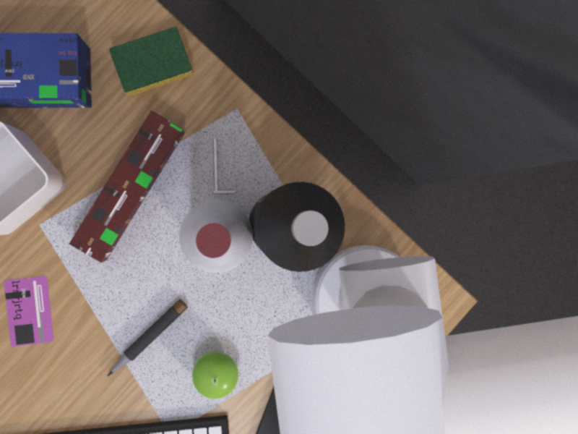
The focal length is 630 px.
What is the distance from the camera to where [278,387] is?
37.5 cm

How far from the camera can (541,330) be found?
0.397 meters

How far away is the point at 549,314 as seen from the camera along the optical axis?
1858mm

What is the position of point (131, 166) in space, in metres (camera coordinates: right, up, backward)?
(-0.198, 0.063, -0.793)

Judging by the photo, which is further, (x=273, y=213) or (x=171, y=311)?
(x=171, y=311)

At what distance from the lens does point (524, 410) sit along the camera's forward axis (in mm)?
364

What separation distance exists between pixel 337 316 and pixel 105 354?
1.657 feet

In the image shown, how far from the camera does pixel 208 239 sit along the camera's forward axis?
54.1 centimetres

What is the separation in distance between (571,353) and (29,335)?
2.206 ft

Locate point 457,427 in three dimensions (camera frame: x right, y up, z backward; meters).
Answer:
(0.095, -0.118, -0.357)

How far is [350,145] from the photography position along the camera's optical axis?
5.913 feet

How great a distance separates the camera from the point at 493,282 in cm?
184.3

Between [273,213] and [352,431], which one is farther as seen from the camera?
[273,213]

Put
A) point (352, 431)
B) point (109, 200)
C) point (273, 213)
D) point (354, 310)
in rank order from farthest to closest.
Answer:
1. point (109, 200)
2. point (273, 213)
3. point (354, 310)
4. point (352, 431)

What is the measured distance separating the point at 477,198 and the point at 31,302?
4.446ft

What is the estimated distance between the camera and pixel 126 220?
0.793 m

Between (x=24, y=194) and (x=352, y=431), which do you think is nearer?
(x=352, y=431)

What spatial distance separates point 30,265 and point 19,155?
14.3 cm

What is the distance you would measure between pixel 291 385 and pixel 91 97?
59.0 cm

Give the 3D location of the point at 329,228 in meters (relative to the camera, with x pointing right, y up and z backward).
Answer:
(0.037, -0.011, -0.579)

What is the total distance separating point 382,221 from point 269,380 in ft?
0.858

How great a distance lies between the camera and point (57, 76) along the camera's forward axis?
2.465ft

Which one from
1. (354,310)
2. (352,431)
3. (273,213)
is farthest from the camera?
(273,213)
